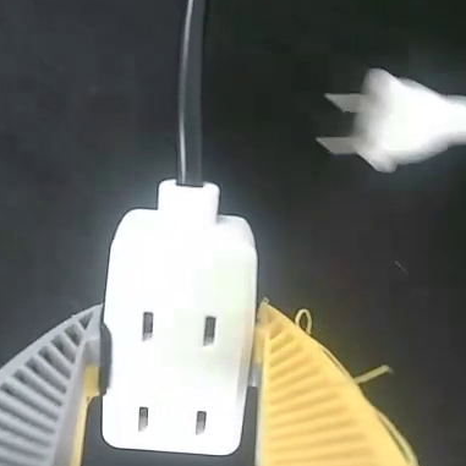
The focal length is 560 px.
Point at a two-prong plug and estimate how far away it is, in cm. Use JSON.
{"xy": [414, 129], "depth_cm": 16.2}
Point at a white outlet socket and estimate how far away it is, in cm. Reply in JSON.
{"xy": [179, 323], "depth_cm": 12.2}
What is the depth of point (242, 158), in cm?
16.5
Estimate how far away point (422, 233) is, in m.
0.181
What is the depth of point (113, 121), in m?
0.159
